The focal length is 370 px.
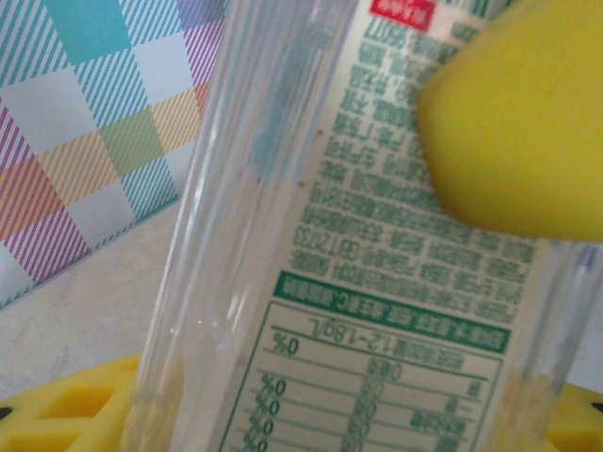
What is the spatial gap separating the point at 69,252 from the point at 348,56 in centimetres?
63.4

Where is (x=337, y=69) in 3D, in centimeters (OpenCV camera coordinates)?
(0.6, -2.2, 5.1)

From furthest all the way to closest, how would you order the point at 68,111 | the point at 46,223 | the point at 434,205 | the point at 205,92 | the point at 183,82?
the point at 205,92 > the point at 183,82 > the point at 46,223 > the point at 68,111 > the point at 434,205

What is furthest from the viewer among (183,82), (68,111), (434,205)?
(183,82)

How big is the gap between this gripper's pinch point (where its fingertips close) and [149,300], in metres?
0.470

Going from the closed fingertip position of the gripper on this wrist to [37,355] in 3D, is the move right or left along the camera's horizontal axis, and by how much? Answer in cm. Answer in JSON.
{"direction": "left", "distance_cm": 32.0}

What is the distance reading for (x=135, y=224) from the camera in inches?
25.42

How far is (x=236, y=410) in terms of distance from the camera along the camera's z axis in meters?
0.054

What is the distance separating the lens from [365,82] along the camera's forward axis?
0.051m

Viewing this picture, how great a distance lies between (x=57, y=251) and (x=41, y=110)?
211 mm

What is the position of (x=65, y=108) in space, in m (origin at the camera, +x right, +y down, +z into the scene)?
(-0.300, -0.154, 0.476)

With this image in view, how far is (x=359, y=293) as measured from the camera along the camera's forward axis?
0.051 m

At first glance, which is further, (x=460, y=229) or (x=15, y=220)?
(x=15, y=220)

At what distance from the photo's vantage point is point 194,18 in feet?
1.849

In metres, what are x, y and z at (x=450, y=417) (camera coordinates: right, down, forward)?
(0.022, 0.028, 0.053)

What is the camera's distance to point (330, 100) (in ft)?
0.170

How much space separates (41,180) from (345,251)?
0.565 m

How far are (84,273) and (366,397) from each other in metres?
0.591

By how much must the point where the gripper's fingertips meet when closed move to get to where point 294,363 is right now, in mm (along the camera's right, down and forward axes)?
(-1, -16, -41)

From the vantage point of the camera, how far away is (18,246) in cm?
50.5

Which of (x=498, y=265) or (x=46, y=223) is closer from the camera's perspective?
(x=498, y=265)

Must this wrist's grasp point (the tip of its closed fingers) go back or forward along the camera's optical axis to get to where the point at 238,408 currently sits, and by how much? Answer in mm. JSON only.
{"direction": "back", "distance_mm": 39}

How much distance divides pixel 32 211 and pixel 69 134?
4.62 inches

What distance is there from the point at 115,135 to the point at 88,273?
0.687ft

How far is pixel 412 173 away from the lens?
50 millimetres

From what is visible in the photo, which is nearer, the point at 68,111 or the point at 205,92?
the point at 68,111

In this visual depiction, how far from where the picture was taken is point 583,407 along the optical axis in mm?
62
